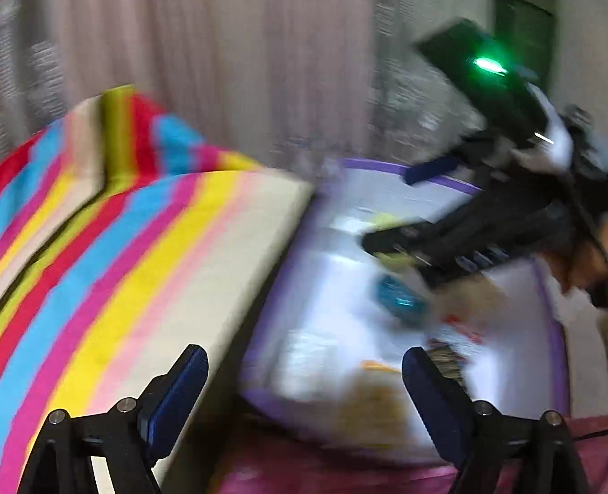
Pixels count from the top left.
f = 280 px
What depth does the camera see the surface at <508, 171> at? The camera is separated from the surface at <508, 171> by 12.2 centimetres.
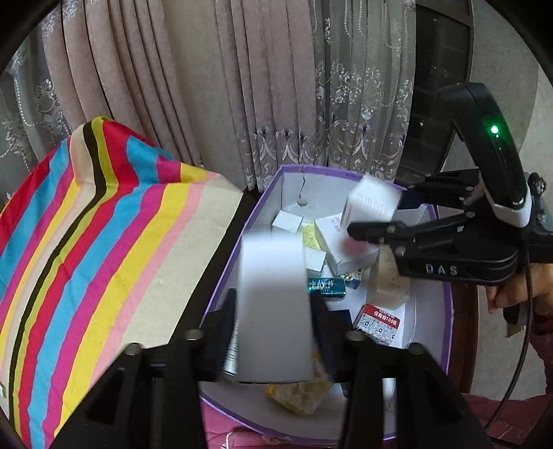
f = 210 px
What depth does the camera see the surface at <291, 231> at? The camera is separated from the surface at <291, 231> by 31.4 centimetres.
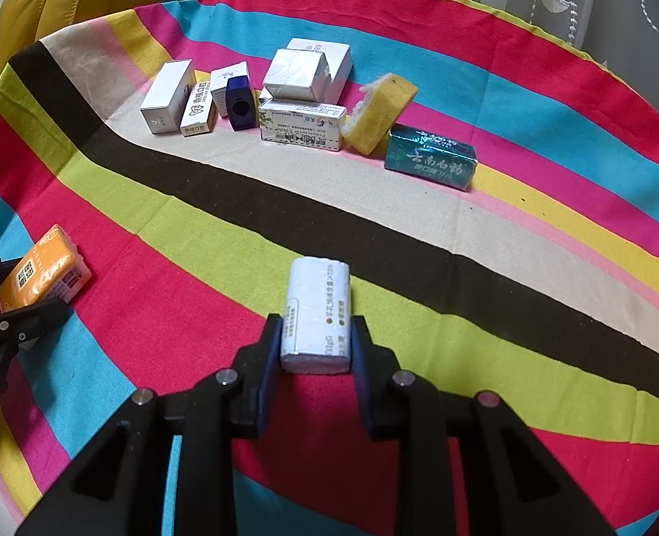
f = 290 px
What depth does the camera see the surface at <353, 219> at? The camera is separated from the surface at <353, 219> by 17.5 centimetres.
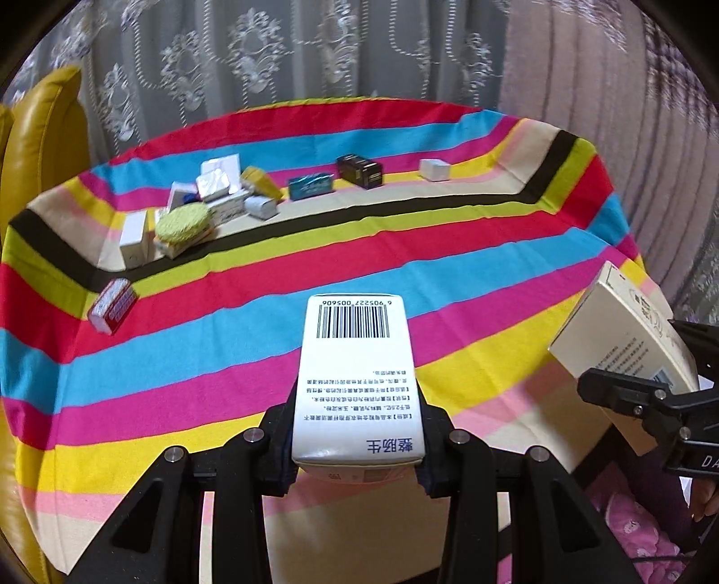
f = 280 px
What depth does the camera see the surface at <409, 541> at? The camera is separated from the surface at <409, 541> by 11.0 centimetres.
